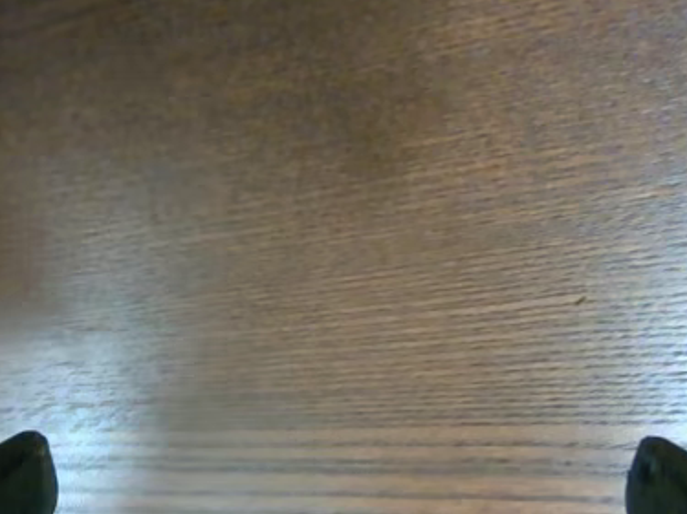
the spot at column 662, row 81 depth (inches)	5.1
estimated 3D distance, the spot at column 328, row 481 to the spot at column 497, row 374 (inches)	2.7
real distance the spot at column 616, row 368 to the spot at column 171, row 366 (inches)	5.2
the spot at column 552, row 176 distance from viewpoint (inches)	5.6
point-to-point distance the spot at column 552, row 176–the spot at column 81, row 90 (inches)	5.0
